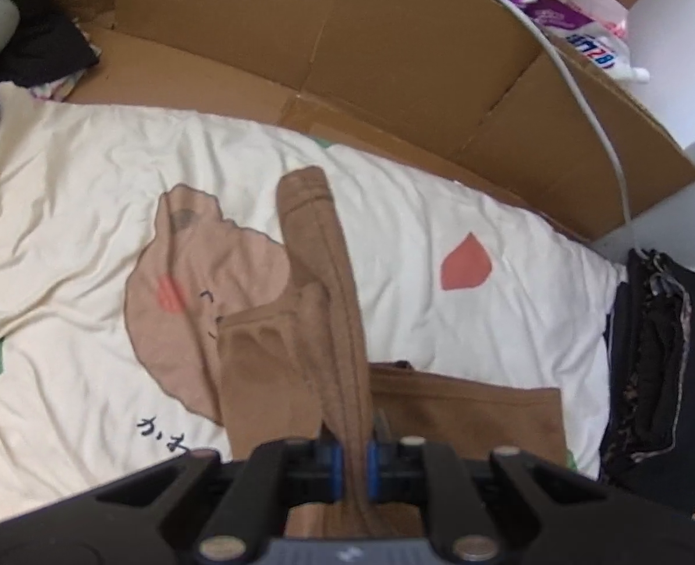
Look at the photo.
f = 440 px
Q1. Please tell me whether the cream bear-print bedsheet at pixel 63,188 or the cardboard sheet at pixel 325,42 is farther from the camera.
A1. The cardboard sheet

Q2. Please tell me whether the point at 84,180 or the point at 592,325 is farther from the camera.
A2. The point at 592,325

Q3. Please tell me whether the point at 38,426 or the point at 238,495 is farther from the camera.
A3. The point at 38,426

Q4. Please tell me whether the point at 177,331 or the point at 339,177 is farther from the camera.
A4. The point at 339,177

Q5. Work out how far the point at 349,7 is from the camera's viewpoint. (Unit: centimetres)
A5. Approx. 38.4 centimeters

